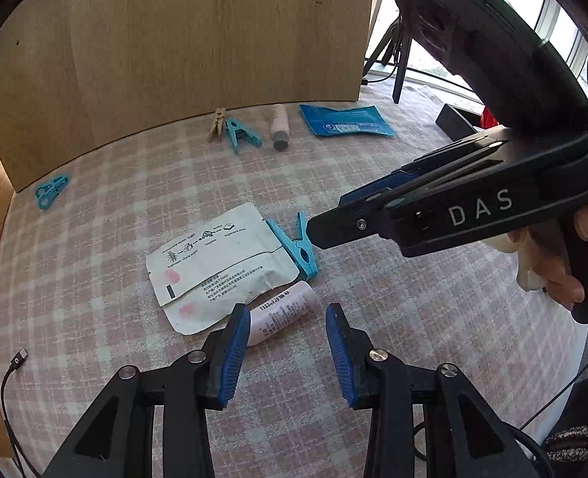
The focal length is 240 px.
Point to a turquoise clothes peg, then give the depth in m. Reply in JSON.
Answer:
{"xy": [299, 247], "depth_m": 0.170}

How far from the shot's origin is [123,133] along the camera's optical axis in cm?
22.1

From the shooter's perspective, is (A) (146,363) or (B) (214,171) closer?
(A) (146,363)

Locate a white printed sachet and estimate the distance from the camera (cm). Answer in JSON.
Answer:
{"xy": [219, 263], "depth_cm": 15.4}

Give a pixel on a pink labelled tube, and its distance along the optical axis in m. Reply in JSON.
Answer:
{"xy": [282, 318], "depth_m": 0.138}

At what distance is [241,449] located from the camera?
0.106 meters

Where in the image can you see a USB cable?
(16, 363)

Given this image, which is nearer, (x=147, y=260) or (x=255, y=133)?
(x=147, y=260)

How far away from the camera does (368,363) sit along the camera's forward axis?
7.2 cm

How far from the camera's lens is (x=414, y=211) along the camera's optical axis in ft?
0.216

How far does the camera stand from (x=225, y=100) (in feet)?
0.836

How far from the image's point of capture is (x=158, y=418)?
10.6 centimetres

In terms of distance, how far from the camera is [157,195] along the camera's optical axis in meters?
0.190

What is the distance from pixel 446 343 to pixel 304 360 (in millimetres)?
121

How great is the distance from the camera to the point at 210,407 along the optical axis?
0.200 feet

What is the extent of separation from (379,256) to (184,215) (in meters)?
0.163

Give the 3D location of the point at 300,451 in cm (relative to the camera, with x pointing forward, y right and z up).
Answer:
(11.0, 0.5, -13.5)

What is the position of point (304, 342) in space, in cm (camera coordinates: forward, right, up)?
(14.9, 0.7, -6.8)

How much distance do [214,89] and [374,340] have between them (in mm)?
305

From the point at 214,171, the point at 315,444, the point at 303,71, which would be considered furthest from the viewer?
the point at 303,71

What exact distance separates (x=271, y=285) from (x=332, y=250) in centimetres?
5.8
